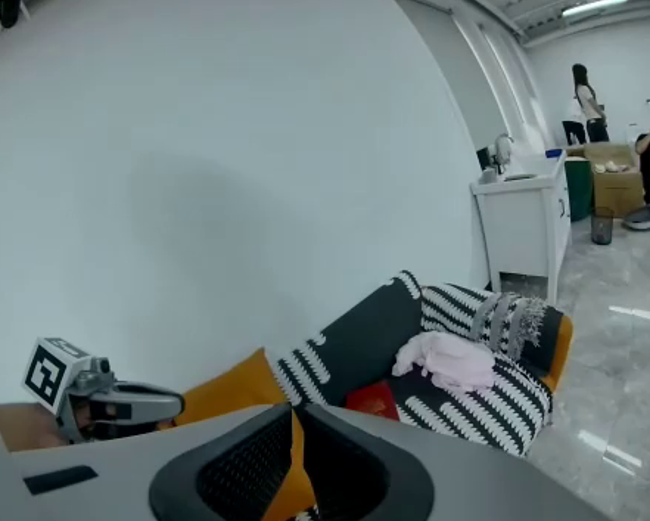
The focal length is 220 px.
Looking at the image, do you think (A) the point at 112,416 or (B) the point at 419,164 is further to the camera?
(B) the point at 419,164

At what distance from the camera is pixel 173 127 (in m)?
0.597

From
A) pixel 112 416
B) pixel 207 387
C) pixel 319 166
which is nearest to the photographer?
pixel 112 416

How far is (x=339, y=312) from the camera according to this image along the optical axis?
882mm

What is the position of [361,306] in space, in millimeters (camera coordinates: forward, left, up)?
(901, -153, -184)

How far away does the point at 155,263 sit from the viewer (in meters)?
0.582

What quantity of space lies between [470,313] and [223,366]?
916mm

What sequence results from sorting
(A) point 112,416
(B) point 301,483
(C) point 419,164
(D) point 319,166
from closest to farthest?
(A) point 112,416, (B) point 301,483, (D) point 319,166, (C) point 419,164

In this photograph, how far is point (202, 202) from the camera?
2.129ft

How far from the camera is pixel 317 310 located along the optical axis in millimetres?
837

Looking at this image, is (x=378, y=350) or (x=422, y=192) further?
(x=422, y=192)

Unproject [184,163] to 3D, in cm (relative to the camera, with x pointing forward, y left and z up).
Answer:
(62.0, 43.5, 32.8)

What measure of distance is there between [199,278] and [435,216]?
3.692 ft

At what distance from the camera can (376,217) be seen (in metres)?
0.954

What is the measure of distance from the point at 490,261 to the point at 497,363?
102.8 centimetres

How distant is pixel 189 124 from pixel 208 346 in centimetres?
75.1

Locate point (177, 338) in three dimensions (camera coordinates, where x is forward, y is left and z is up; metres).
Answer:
(0.605, 0.482, -0.245)

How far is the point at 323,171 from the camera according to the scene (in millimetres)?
840

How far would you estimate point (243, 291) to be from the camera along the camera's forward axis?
71.1 centimetres

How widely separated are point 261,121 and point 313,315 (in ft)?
2.408

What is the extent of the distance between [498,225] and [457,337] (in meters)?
0.926

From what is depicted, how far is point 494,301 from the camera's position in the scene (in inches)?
26.97

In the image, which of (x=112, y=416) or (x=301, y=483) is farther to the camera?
(x=301, y=483)
